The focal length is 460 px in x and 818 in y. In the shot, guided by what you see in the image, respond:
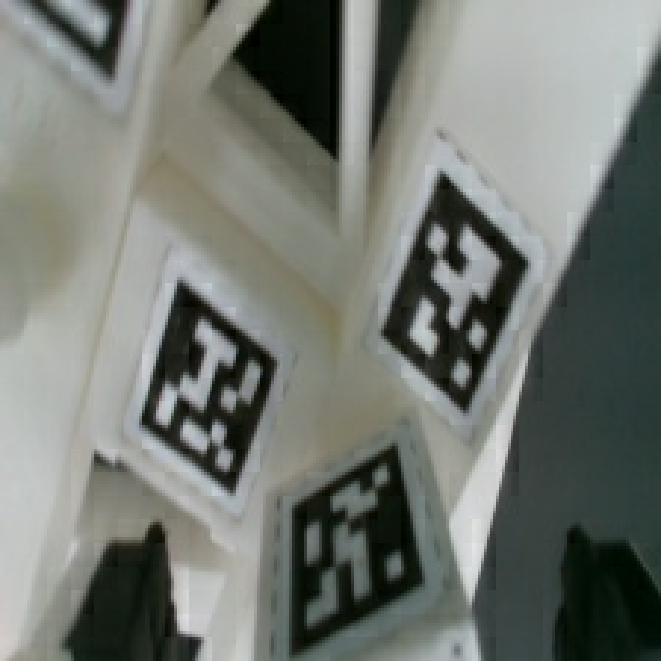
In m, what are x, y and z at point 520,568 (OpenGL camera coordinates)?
(0.091, -0.067, -0.229)

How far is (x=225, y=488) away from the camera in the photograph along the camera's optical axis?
91 mm

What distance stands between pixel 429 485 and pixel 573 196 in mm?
39

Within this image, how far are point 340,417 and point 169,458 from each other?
0.108ft

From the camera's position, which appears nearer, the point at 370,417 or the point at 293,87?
the point at 370,417

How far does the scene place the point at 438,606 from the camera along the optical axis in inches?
2.37

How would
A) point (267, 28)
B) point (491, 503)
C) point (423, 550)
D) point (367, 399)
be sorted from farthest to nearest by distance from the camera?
point (491, 503) → point (267, 28) → point (367, 399) → point (423, 550)

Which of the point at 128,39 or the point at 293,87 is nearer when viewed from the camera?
the point at 128,39

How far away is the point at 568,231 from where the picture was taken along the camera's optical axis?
0.272 feet

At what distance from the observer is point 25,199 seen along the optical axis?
77 millimetres

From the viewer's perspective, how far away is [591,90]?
77 mm

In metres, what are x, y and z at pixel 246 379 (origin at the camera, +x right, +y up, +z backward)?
(-0.016, -0.006, -0.086)

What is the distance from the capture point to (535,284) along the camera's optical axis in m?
0.085

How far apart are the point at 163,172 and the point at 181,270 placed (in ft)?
0.034

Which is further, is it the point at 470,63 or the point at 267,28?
the point at 267,28

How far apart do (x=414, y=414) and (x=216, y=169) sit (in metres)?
0.043

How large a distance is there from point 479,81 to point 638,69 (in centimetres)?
2.7

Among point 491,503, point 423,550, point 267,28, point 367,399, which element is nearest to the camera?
point 423,550

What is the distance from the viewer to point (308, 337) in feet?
0.283

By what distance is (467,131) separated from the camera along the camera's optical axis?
78 mm

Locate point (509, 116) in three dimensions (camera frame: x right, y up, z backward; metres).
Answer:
(0.029, 0.020, -0.078)

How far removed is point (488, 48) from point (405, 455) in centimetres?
3.9

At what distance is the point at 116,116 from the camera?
0.245ft
